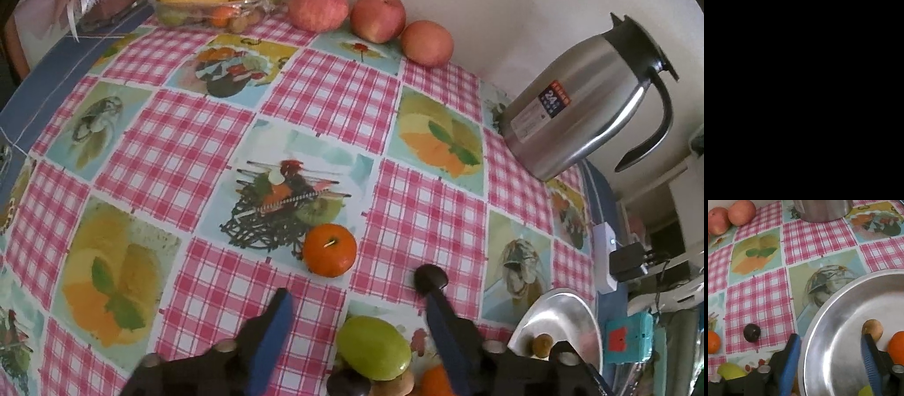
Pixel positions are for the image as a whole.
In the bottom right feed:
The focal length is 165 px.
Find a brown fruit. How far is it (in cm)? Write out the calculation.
Location: (873, 329)
Edge pixels: (863, 323), (882, 334)
Apparent span = √((882 − 863)² + (334 − 323)²) = 22 px
True span ≈ 2.5 cm
Depth = focal length × true span ÷ apparent span = 165 × 2.5 ÷ 22 = 18.8 cm
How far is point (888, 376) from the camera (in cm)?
6.9
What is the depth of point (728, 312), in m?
0.24
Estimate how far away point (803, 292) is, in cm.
23.9
